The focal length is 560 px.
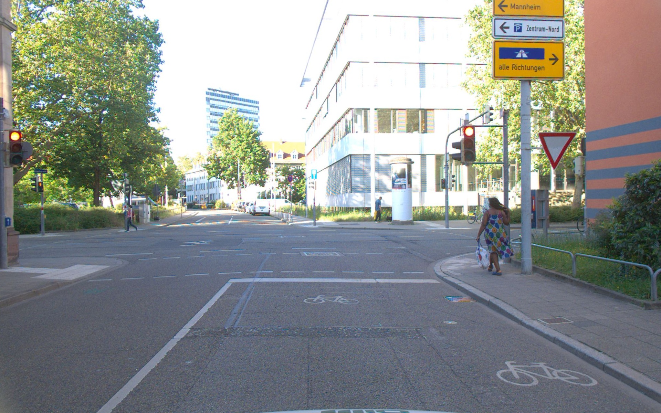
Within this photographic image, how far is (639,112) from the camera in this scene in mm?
14932

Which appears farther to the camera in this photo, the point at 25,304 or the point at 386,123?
the point at 386,123

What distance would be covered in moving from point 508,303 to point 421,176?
39.8 meters

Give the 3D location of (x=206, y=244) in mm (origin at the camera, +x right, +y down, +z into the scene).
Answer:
(-4845, 1486, 20814)

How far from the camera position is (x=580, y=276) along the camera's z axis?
9868 mm

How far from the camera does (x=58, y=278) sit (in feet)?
40.8

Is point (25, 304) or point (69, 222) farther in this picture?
point (69, 222)

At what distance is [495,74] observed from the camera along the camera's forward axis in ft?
35.6

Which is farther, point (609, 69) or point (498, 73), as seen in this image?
point (609, 69)

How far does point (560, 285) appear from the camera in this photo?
382 inches

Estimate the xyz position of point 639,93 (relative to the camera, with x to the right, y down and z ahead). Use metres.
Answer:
(8.15, -2.82, 14.93)

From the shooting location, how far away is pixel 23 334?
726 centimetres

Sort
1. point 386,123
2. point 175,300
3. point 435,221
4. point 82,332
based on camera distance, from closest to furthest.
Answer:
point 82,332 < point 175,300 < point 435,221 < point 386,123

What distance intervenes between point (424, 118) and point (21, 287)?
40684 millimetres

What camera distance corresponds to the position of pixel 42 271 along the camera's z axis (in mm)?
13568

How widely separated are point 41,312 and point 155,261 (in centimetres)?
697

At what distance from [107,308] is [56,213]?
3078cm

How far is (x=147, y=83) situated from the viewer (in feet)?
117

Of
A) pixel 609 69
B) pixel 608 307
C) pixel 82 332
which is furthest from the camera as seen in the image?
pixel 609 69

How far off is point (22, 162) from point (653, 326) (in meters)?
13.6

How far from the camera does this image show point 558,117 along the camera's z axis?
41.0 m

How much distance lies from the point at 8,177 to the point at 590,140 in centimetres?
1655

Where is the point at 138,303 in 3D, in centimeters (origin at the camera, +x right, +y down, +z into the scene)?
(-320, 156, 904)
